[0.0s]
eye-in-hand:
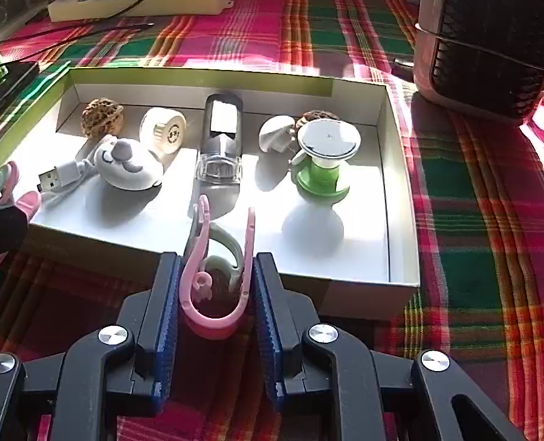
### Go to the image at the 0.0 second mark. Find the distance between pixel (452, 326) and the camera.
0.167 m

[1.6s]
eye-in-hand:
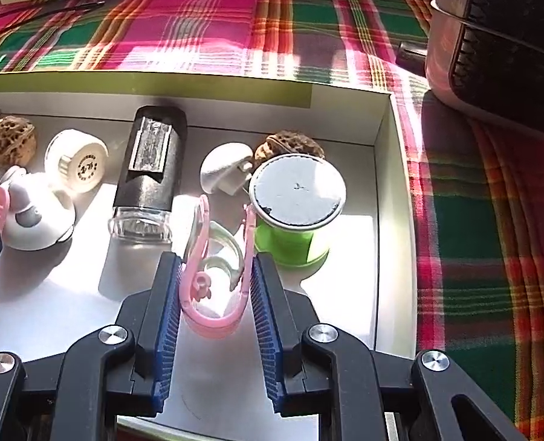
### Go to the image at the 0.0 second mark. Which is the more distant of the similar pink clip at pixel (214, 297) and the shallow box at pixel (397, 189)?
The shallow box

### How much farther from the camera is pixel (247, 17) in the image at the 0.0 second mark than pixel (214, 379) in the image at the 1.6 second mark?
0.254 m

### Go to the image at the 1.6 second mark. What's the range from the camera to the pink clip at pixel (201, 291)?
0.110 m

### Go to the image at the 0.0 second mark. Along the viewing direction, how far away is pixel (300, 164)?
0.223 m

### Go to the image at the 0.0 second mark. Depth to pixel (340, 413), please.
0.062 m

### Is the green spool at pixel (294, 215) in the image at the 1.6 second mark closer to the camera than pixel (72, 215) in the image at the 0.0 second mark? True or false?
True

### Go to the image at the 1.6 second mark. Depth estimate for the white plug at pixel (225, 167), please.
0.146 m

